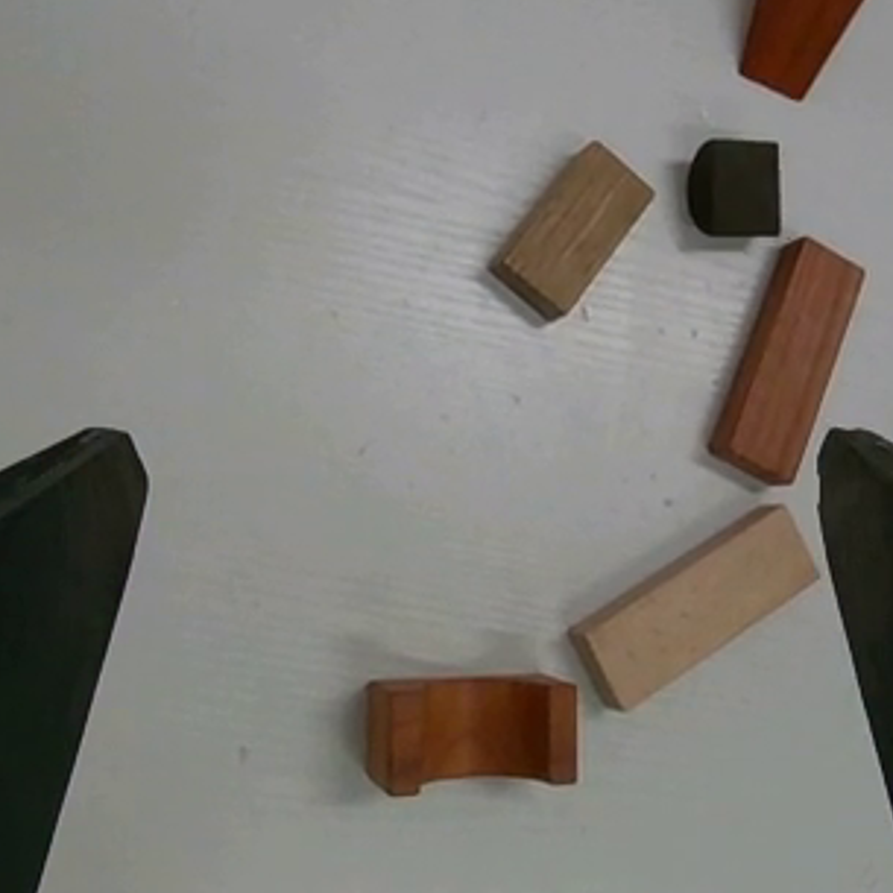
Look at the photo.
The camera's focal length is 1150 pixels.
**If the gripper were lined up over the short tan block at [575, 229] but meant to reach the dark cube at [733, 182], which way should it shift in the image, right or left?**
right

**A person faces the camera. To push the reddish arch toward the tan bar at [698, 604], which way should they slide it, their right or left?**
left

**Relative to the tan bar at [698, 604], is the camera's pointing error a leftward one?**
yes

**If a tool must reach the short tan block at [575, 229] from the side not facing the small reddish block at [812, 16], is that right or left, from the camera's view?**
left

